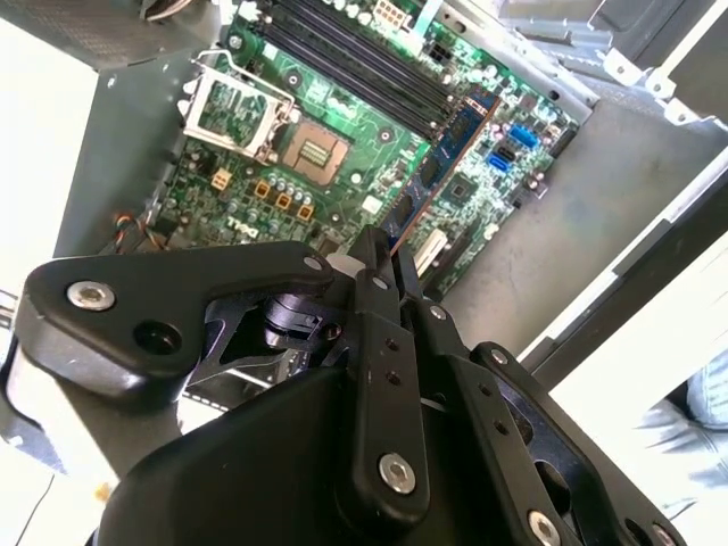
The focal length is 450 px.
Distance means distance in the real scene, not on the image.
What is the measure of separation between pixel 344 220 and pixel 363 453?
0.307m

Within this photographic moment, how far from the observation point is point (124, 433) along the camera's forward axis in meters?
0.064

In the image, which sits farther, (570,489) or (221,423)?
(570,489)

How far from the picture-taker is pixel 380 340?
92 mm

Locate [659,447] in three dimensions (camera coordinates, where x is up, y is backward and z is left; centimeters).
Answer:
(-35.2, -89.4, -59.5)

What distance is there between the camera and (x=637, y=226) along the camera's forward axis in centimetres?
24.1

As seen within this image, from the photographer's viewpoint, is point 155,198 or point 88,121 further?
point 155,198

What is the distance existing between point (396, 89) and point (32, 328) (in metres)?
0.287

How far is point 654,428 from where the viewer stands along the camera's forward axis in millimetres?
905

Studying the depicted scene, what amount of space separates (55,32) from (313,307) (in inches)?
6.90

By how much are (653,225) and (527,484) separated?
0.180m

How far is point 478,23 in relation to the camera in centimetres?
30.3

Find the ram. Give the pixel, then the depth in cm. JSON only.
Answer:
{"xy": [449, 149], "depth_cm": 14.6}

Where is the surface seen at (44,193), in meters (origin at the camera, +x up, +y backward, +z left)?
(0.036, -0.203, 0.145)

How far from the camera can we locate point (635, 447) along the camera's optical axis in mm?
906

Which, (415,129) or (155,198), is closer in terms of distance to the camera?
(415,129)

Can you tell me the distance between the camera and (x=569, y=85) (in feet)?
1.052

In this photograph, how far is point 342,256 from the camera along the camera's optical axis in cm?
13.4
